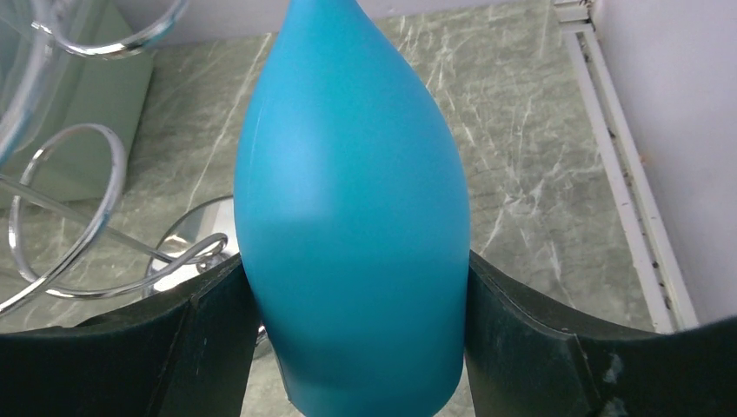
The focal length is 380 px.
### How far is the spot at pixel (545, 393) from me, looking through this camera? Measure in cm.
6.8

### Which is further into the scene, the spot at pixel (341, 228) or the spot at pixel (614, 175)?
spot at pixel (614, 175)

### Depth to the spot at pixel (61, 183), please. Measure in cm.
33.6

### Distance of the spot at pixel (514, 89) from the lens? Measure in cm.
37.1

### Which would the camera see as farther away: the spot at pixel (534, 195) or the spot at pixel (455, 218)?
spot at pixel (534, 195)

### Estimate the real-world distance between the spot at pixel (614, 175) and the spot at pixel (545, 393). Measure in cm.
31.5

